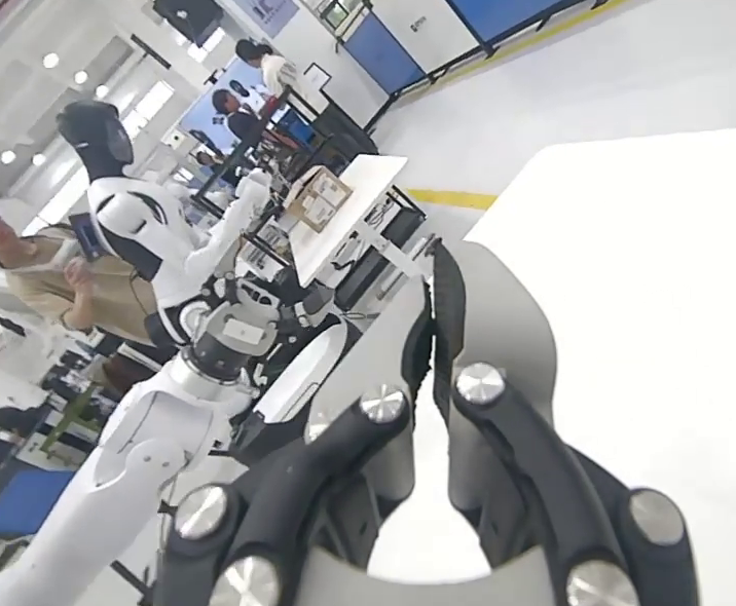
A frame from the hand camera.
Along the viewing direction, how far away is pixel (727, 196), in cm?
Its depth is about 35.7 cm.
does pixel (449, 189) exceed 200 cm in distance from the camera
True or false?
true
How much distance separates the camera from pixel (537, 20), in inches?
113.4 in or so.
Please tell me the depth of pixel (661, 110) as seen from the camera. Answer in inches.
The camera is 57.9 in from pixel (661, 110).
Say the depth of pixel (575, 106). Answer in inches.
Its depth is about 77.4 in.
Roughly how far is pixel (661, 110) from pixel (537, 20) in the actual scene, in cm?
Looks like 187.7 cm.
